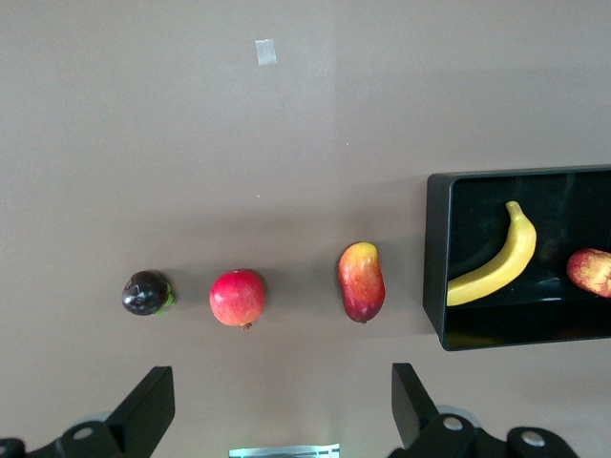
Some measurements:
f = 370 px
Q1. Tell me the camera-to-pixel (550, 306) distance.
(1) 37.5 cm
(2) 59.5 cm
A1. (2) 59.5 cm

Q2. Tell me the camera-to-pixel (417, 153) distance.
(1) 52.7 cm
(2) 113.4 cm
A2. (1) 52.7 cm

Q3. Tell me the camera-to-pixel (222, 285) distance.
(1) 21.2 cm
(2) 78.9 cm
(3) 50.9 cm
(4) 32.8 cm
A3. (3) 50.9 cm

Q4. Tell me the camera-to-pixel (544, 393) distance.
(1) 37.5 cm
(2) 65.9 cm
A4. (2) 65.9 cm

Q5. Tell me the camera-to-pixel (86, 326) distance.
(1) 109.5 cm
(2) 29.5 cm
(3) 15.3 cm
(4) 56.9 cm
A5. (4) 56.9 cm

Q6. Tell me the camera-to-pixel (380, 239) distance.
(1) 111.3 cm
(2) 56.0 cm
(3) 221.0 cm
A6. (2) 56.0 cm

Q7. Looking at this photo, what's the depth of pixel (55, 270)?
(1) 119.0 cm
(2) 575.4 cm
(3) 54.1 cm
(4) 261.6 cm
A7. (3) 54.1 cm

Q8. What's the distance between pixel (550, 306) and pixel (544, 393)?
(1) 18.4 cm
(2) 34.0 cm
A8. (1) 18.4 cm

